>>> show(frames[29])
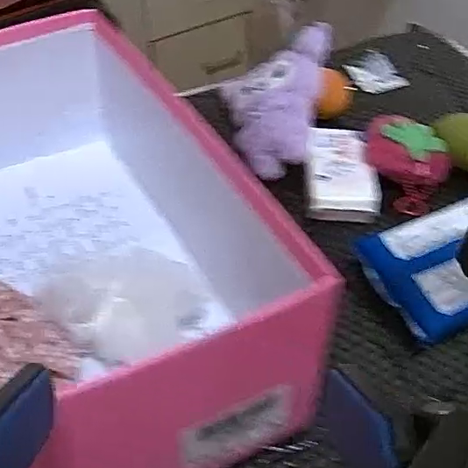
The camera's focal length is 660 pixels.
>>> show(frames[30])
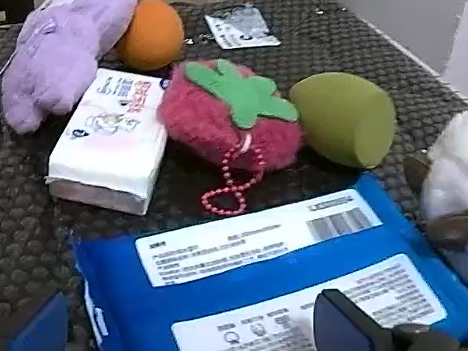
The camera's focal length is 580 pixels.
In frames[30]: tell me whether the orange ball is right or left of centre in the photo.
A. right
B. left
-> B
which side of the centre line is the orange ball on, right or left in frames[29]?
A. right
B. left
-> A
